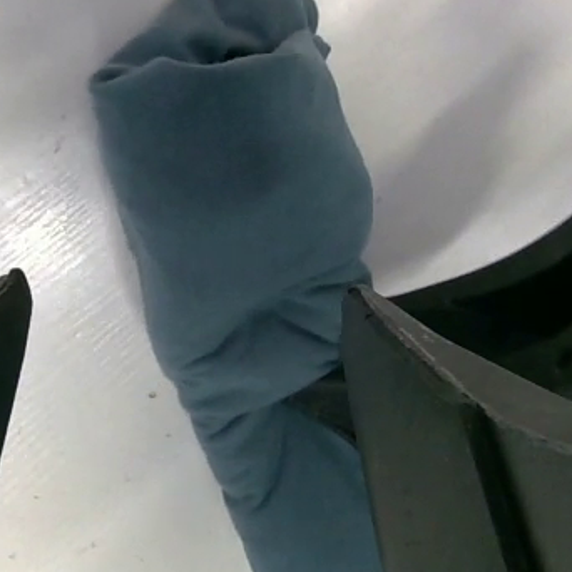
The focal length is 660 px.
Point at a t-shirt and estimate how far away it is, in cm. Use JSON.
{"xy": [240, 198], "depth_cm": 19.5}
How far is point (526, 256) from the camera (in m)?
0.206
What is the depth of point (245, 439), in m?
0.235
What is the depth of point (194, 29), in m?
0.209
